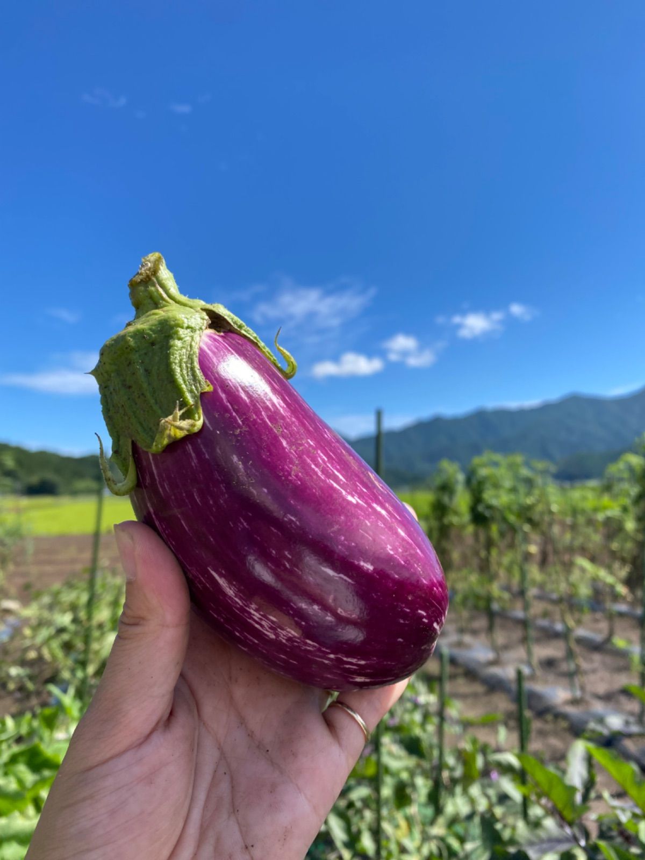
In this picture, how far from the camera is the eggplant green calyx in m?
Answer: ~0.212 m
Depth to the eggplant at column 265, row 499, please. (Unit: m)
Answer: ~0.201 m
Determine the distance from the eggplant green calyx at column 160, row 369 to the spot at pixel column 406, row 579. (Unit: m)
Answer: ~0.097 m
